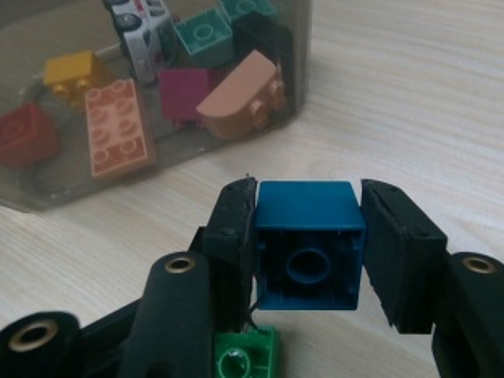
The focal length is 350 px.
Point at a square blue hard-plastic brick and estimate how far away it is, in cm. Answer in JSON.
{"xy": [309, 239], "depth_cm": 9.2}
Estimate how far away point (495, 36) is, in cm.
23.2
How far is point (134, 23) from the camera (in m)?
0.123
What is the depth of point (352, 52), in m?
0.242
